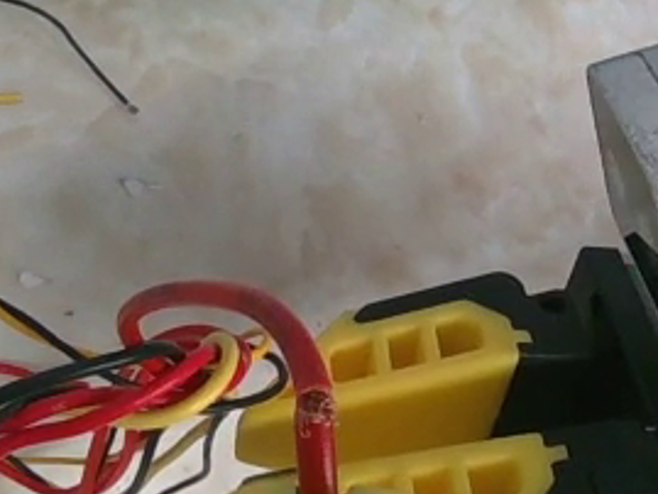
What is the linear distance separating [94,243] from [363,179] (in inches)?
5.05

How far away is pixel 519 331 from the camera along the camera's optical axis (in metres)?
0.207

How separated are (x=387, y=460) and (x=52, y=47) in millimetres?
210

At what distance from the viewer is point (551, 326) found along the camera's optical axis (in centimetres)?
20.9

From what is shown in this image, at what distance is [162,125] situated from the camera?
13.84 inches

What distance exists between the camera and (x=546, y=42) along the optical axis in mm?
511

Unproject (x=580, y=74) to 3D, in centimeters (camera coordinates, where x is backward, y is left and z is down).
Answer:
(-52.4, -13.8, -9.5)

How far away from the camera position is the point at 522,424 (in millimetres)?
212

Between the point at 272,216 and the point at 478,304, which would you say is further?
the point at 272,216

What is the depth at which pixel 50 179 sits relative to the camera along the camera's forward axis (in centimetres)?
32.0

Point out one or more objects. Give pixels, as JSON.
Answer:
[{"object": "thick red cable", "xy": [282, 331]}]

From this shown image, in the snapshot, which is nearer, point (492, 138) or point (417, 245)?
point (417, 245)

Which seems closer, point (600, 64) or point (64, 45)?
point (600, 64)

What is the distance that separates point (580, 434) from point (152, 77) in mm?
228

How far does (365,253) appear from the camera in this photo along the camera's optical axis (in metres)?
0.399

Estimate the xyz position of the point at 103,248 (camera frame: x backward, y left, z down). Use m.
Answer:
(-0.327, 0.076, 0.000)

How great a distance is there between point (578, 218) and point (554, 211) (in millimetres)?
18

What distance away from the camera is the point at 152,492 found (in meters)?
0.319
